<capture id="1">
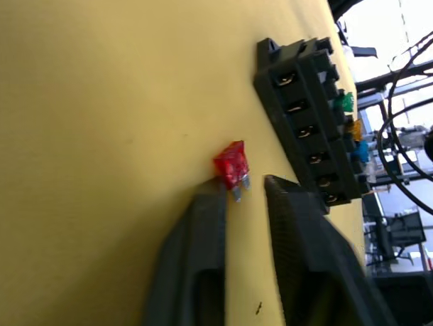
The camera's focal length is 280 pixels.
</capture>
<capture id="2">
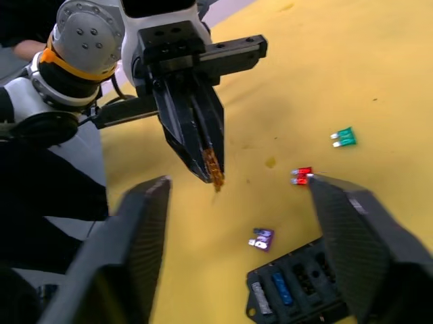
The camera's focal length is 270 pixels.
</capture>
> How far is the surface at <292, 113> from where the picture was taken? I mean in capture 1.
14.1 centimeters
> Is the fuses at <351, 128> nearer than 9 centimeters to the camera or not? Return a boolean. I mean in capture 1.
false
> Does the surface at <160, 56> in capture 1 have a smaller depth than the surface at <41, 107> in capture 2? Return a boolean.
true
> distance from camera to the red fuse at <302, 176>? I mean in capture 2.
23.8 centimeters
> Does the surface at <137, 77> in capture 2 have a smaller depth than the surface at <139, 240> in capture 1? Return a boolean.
false
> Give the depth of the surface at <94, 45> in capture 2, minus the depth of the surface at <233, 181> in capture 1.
13.1 centimeters
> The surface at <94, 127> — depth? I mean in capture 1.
6.4 centimeters
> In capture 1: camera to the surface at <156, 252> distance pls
7.0 centimeters
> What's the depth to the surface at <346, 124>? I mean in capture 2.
25.7 centimeters
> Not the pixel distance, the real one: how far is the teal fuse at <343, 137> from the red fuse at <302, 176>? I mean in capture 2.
5.5 centimeters
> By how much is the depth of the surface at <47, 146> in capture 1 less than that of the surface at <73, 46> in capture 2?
17.0 centimeters
